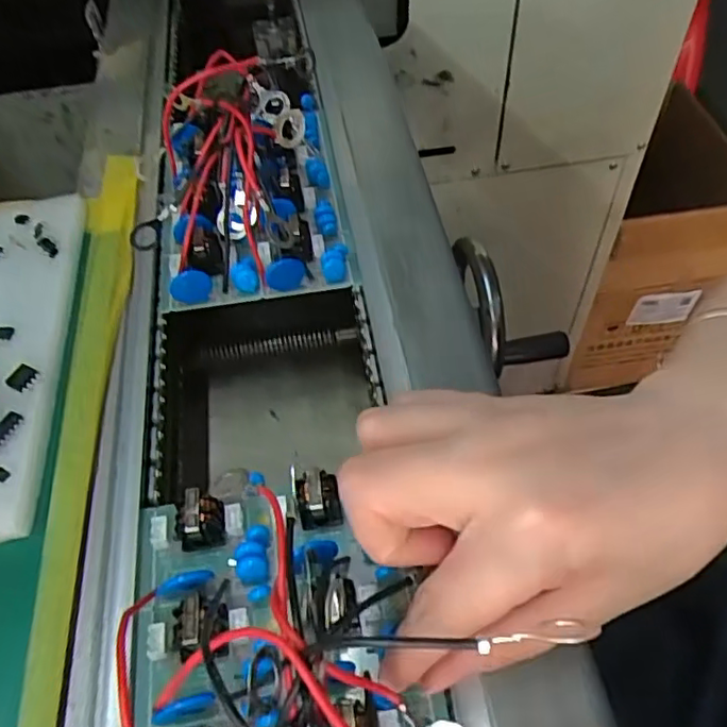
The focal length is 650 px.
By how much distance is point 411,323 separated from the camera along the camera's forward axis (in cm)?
29.7

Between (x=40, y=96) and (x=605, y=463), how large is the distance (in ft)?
1.889

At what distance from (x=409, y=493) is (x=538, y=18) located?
1.631ft

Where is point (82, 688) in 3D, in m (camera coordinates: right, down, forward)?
(-0.091, 0.105, 0.210)

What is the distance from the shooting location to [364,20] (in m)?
0.490

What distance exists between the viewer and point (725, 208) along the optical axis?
0.870 meters

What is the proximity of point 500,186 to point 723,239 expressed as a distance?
39.7 centimetres

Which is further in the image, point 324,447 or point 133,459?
point 324,447

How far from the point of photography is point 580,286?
0.936 m

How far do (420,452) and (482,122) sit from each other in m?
0.555

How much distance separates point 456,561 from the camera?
175mm

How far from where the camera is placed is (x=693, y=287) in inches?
37.95

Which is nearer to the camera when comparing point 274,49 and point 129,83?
point 129,83

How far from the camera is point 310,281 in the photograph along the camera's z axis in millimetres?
327

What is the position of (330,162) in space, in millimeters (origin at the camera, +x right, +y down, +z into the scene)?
(-20, -118, 381)

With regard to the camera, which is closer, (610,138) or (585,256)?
(610,138)

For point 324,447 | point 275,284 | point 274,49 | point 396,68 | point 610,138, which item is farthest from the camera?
point 610,138

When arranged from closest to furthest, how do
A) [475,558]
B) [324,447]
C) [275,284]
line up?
[475,558] → [275,284] → [324,447]

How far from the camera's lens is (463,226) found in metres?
0.784

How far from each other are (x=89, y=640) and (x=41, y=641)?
0.015 metres

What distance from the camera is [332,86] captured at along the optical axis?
430 mm

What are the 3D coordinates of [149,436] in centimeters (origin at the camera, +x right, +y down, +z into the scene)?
(-9.2, 3.1, 28.0)

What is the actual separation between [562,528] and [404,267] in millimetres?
181
